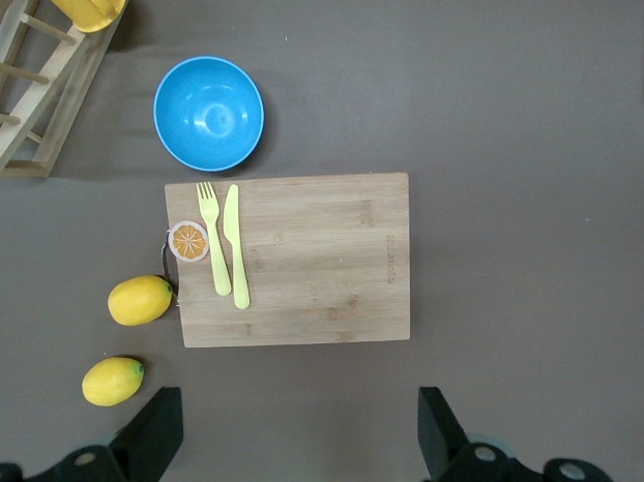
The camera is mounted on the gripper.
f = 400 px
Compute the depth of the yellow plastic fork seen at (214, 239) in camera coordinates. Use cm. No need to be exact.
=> 55 cm
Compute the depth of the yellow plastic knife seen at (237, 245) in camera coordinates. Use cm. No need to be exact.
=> 55 cm
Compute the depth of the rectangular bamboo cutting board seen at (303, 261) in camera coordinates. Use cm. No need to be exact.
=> 56 cm
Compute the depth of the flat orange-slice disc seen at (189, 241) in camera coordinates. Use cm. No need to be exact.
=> 55 cm
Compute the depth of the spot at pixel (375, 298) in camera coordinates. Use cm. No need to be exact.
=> 57 cm
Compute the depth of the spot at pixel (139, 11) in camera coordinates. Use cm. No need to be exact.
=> 52 cm
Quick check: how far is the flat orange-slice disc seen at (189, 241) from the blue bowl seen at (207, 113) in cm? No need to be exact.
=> 17 cm
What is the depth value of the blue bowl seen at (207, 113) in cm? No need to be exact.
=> 53 cm
